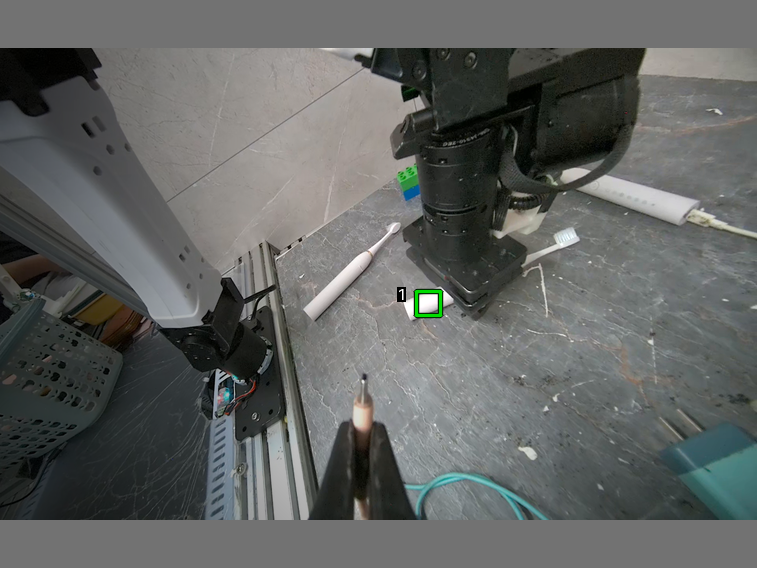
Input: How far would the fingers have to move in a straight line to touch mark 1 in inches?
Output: 9.6 in
